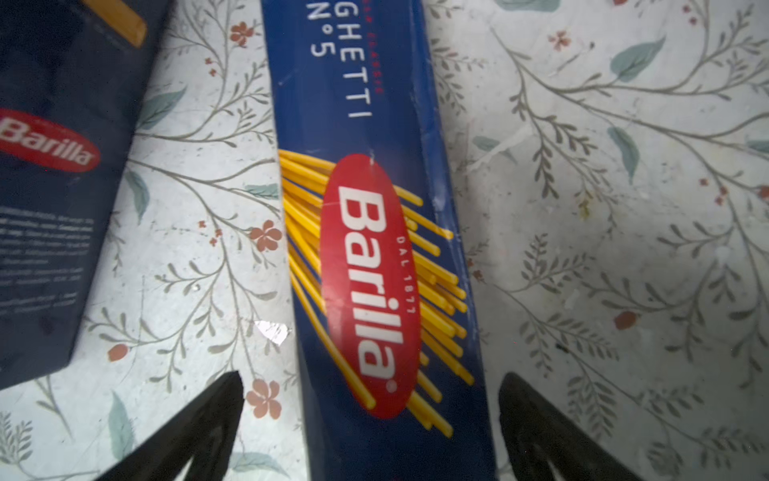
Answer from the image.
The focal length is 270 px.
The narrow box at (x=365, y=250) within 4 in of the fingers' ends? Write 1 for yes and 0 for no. 1
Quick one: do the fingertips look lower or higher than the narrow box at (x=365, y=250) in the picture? lower
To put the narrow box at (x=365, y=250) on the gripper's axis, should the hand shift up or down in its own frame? up
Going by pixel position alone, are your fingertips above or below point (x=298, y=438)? above
